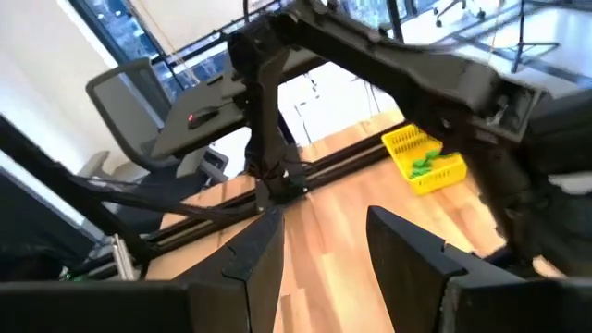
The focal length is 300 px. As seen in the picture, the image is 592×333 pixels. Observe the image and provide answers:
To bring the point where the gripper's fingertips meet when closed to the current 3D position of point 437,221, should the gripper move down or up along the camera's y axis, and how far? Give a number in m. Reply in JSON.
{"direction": "down", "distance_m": 0.073}

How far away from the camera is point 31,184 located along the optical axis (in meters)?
2.158

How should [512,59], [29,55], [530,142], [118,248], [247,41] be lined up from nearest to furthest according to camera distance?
1. [530,142]
2. [247,41]
3. [118,248]
4. [512,59]
5. [29,55]

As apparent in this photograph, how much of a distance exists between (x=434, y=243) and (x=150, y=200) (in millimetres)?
652

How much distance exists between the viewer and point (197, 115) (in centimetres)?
108.2

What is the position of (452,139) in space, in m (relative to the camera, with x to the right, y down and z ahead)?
(0.136, -0.024, 0.270)

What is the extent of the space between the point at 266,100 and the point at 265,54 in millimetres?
108

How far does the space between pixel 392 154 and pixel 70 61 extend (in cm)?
359.3

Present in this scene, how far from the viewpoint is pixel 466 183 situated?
0.526m

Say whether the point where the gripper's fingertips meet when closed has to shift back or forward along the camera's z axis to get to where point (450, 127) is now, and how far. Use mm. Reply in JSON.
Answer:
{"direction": "forward", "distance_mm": 157}

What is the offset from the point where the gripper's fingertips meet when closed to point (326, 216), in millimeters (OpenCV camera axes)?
(37, 83, 490)

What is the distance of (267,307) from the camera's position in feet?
0.252

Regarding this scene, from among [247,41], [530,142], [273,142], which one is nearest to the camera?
[530,142]

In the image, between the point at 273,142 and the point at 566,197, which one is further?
the point at 273,142

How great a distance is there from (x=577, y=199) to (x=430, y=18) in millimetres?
3595

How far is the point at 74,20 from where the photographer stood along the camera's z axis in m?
2.865

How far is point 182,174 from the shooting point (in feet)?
4.356

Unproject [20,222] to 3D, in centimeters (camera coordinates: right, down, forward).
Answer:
(-191.7, 38.3, 202.0)

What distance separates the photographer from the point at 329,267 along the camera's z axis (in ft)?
1.667

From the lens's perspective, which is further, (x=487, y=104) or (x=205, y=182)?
(x=205, y=182)

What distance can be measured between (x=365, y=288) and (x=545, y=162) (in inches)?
12.01

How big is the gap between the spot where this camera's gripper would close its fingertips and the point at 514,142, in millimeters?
216

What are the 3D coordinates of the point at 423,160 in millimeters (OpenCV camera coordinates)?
(243, -11, 599)

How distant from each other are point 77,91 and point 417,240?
388.7 centimetres

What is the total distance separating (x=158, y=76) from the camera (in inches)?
56.86

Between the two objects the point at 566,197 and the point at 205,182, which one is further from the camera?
the point at 205,182

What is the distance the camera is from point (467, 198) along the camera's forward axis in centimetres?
50.3
